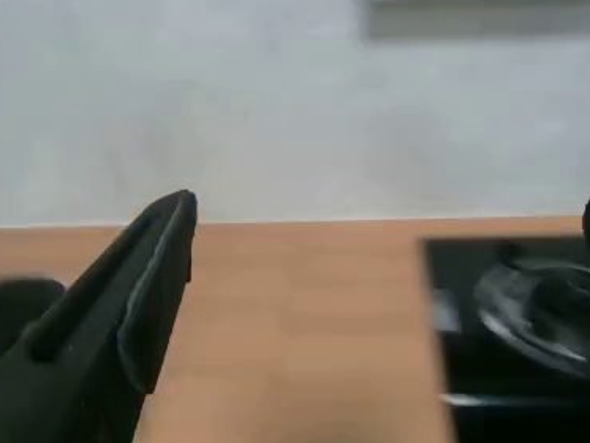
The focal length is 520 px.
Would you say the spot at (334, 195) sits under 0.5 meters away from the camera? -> No.
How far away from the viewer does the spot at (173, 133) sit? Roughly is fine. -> 0.86 meters.
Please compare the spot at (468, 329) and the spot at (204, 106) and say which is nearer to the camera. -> The spot at (468, 329).
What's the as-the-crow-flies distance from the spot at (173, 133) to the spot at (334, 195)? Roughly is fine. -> 0.28 meters.
